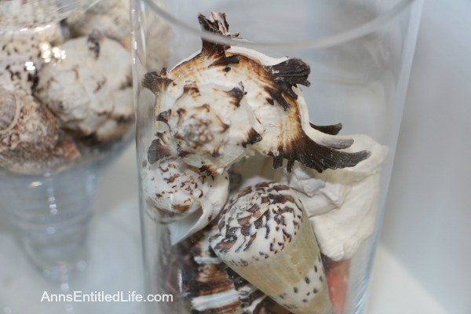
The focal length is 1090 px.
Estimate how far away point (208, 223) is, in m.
0.411
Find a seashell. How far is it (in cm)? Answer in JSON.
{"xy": [261, 99], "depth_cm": 38.5}
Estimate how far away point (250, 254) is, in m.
0.394
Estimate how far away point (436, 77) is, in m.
0.488
